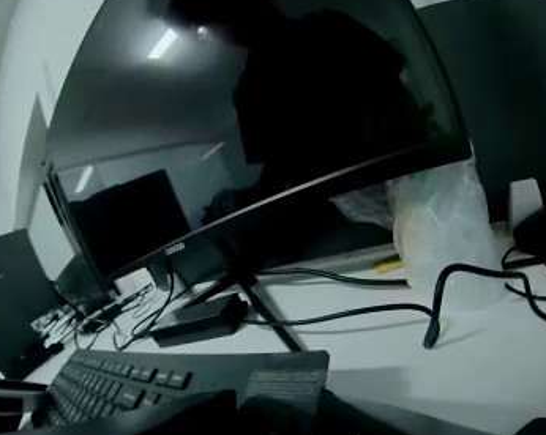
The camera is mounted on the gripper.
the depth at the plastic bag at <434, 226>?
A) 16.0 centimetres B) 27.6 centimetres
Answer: A)
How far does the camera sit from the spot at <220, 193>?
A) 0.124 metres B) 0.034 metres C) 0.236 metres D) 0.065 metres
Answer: C)
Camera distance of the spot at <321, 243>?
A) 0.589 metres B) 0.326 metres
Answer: B)
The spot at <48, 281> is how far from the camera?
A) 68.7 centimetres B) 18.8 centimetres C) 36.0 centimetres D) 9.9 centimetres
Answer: A)
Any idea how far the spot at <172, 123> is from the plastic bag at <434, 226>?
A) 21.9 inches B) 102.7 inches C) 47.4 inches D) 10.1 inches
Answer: D)
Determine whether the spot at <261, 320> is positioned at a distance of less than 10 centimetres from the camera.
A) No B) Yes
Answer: A)
